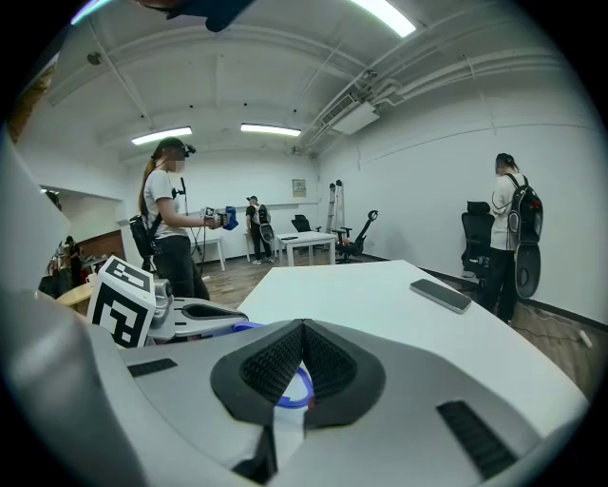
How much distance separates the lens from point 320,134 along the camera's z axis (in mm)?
3018

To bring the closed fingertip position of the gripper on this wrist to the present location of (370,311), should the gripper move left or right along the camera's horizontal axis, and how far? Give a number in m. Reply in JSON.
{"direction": "right", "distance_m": 0.159}

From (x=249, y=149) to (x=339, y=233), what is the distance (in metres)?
3.500

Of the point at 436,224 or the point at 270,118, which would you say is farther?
the point at 270,118

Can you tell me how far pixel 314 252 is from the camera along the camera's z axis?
416.5cm

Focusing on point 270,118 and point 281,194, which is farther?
point 281,194

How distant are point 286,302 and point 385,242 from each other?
9.625 feet

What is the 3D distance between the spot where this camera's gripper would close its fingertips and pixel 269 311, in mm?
259

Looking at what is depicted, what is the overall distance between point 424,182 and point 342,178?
6.879 feet

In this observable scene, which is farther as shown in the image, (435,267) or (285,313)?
(435,267)

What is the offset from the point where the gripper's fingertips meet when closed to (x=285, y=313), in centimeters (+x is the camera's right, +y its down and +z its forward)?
(-3.8, 10.4, 21.5)

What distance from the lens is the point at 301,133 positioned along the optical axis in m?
2.939

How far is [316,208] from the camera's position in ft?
15.564

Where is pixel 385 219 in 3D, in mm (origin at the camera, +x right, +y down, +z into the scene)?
(1635, -566, 2656)

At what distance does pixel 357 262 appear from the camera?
9.036ft

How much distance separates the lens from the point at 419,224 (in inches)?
80.42

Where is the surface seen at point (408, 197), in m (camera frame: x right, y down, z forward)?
(1.837, -0.876, 2.124)

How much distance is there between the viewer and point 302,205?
453.0 cm

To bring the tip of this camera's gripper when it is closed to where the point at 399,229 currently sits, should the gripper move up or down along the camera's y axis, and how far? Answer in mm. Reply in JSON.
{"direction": "up", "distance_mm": 384}

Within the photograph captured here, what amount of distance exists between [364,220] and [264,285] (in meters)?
3.173

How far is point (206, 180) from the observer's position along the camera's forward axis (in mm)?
3203

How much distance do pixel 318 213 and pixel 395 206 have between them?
2.723m

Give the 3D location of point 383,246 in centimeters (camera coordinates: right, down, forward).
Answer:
(165.7, -0.9, 279.4)

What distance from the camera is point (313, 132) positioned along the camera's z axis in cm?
318.9

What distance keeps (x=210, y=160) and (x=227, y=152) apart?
513 mm

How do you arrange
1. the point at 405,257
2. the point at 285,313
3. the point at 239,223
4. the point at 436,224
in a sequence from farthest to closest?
the point at 239,223, the point at 405,257, the point at 436,224, the point at 285,313

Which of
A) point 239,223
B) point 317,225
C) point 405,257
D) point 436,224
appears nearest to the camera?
point 436,224
